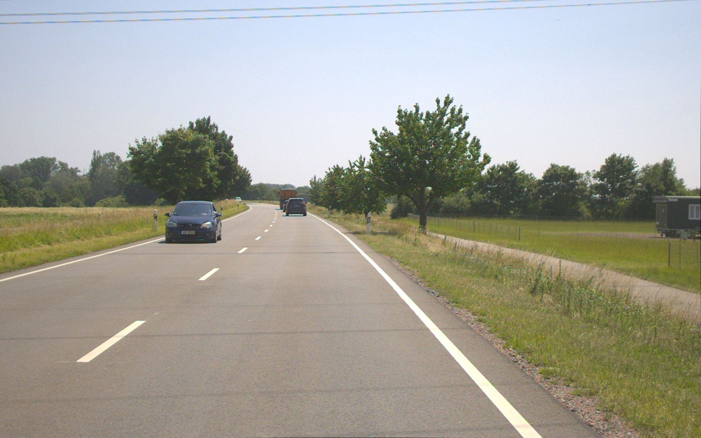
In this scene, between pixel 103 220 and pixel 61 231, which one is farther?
pixel 103 220

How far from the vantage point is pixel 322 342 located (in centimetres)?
1328

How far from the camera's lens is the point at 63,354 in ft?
39.9

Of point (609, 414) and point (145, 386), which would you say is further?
point (145, 386)

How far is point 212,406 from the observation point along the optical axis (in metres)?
9.19

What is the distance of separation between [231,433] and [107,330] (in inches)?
257

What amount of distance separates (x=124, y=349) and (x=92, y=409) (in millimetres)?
3588

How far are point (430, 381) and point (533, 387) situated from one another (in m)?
0.87

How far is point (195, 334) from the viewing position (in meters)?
14.1

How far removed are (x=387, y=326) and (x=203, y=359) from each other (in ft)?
12.1

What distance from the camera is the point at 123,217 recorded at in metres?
58.4

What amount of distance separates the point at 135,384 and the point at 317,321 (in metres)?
5.41

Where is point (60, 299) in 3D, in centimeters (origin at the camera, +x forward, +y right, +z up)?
(1836, -422, -124)

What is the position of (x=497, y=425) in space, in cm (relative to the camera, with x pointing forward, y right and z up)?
(853, 102, -143)

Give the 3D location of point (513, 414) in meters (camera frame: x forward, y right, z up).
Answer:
(9.02, 1.19, -1.43)

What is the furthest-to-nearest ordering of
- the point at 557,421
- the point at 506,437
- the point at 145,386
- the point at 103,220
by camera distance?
the point at 103,220, the point at 145,386, the point at 557,421, the point at 506,437

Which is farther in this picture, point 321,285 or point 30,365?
point 321,285

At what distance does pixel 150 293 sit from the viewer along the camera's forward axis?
64.5 feet

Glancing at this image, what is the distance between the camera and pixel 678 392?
10238 mm

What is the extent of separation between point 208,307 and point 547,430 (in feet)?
31.9

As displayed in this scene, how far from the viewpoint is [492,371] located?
11.2 metres

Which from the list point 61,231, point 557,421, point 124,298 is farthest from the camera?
point 61,231

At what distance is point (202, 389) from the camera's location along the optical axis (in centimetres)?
1007
